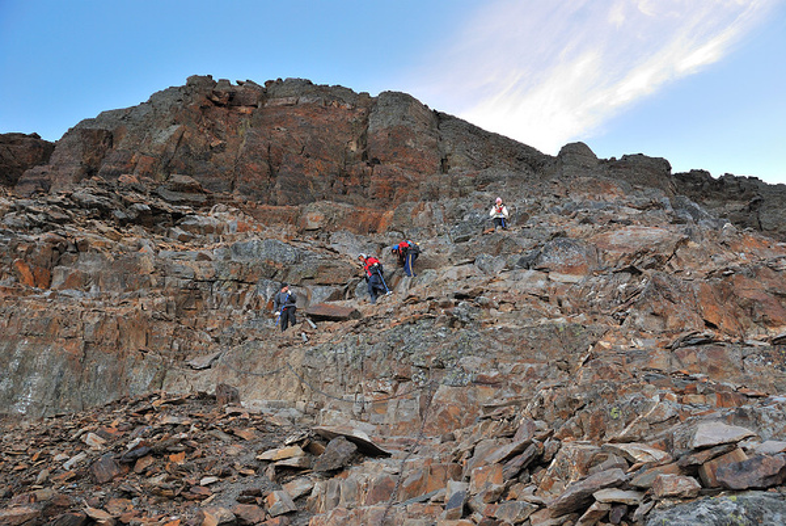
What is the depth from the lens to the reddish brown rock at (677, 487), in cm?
351.0
